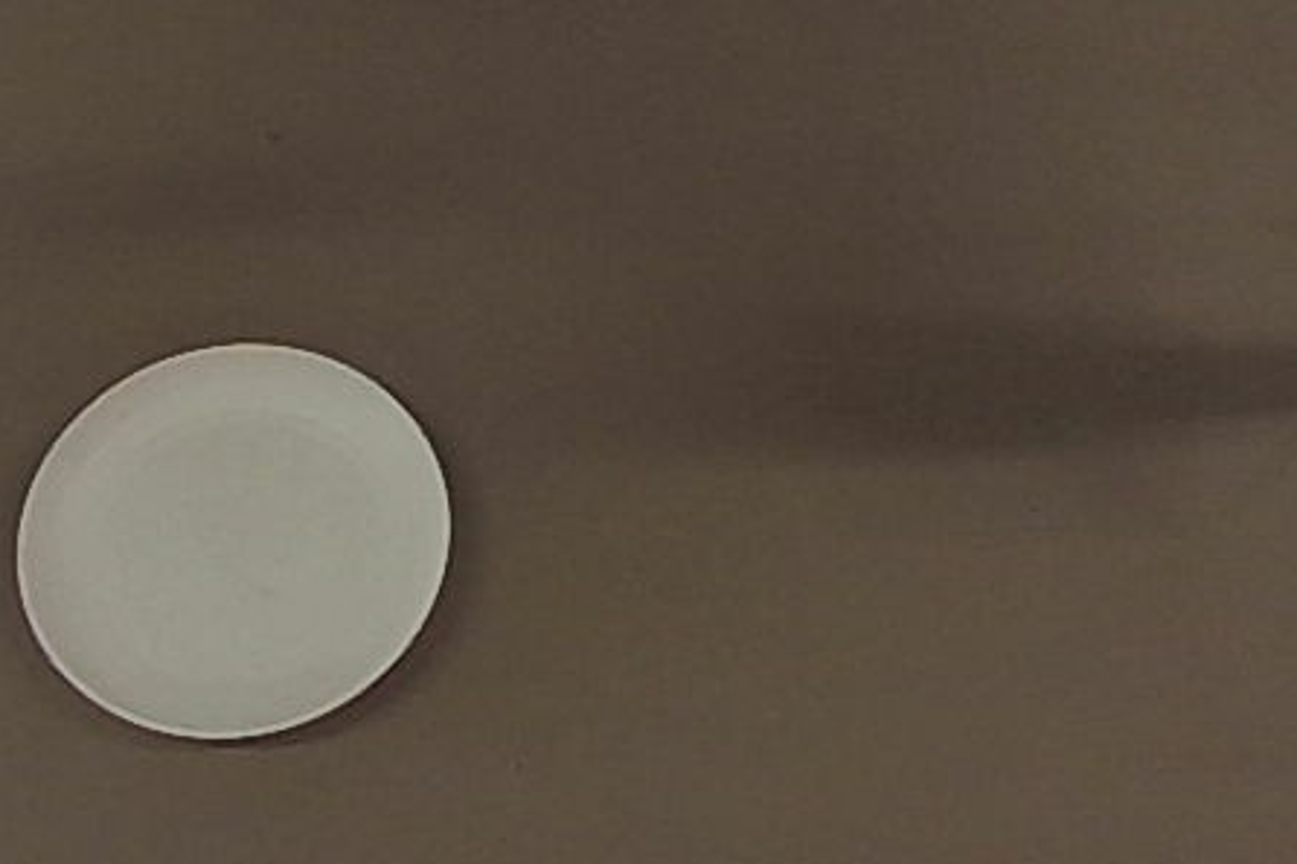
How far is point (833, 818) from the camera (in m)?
0.884
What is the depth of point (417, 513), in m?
0.962
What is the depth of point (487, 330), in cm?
104.8
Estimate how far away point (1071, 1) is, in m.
1.203
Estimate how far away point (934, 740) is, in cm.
90.7
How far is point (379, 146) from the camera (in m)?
1.126
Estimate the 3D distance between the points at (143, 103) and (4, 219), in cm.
11.9
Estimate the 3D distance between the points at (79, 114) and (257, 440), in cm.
27.6
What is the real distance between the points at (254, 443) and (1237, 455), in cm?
55.0
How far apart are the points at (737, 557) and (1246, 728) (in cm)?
27.0
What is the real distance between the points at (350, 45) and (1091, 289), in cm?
49.2
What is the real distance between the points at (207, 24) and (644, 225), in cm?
32.5
